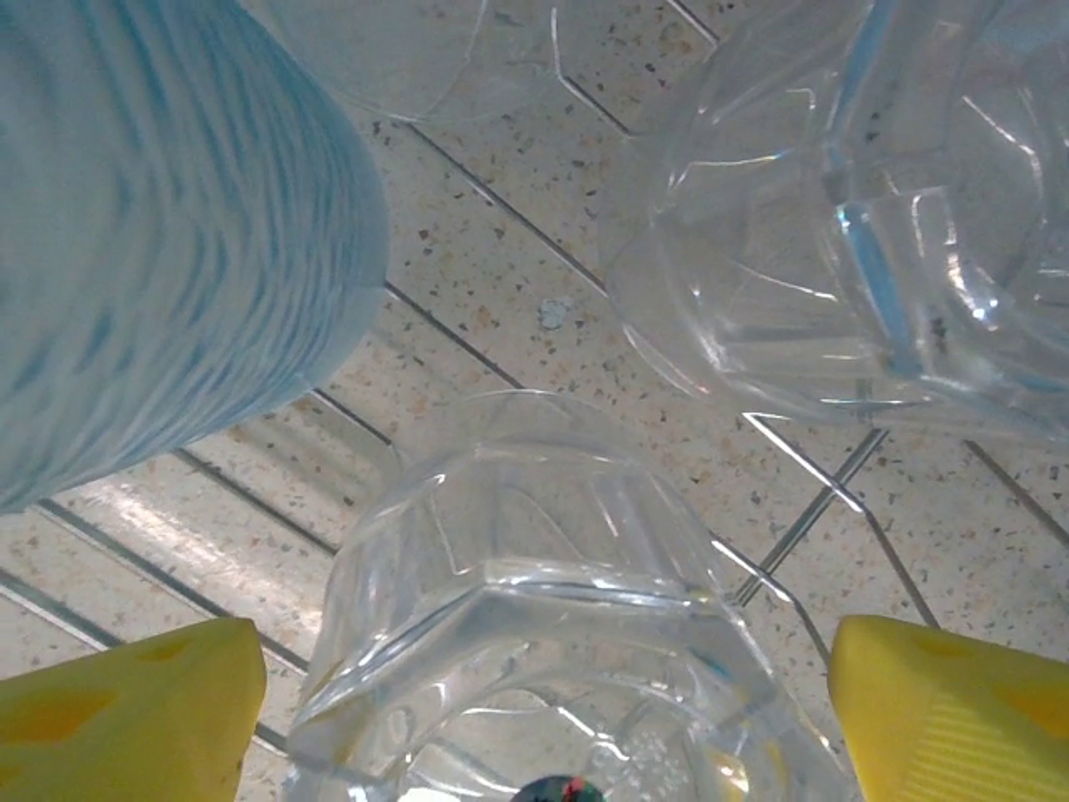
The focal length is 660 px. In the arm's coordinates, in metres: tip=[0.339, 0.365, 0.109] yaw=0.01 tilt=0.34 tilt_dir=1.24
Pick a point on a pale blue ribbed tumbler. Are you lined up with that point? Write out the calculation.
Pale blue ribbed tumbler: at (194, 209)
Spot straight below the gripper: (504, 485)
Offset right in the image ≈ -0.033 m
Offset up in the image ≈ 0.056 m
Image right, in the arm's axes = (cos(yaw), sin(yaw)) = (cos(0.01), sin(0.01)) = (1.000, 0.010)
Image up, in the arm's axes = (-sin(yaw), cos(yaw)) = (-0.010, 1.000)
Move = offset right · image right + offset up · image up = -0.033 · (1.000, 0.010) + 0.056 · (-0.010, 1.000) = (-0.034, 0.056) m
Target = tip + move = (0.339, 0.365) + (-0.034, 0.056) = (0.305, 0.421) m
Distance to move = √((-0.034)² + 0.056²) = 0.066 m
Lined up (within 0.02 m)? 0.066 ≥ 0.02, so no
